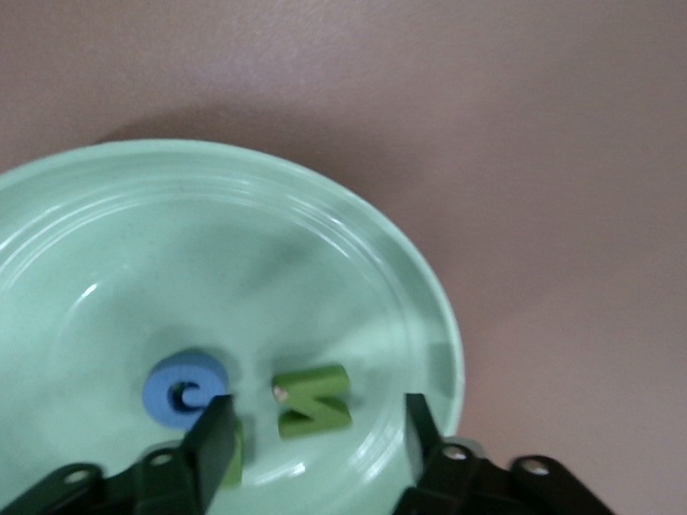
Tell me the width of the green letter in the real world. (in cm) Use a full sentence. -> A grasp on the green letter requires a jaw opening of about 2.6 cm.
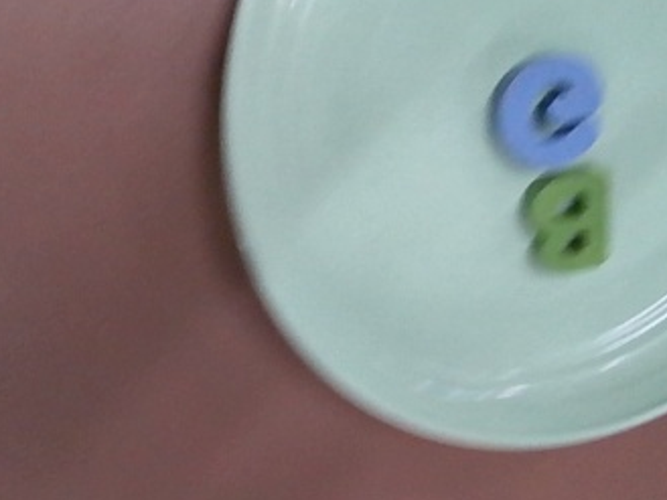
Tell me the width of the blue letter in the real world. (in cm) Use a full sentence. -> A grasp on the blue letter requires a jaw opening of about 2.9 cm.
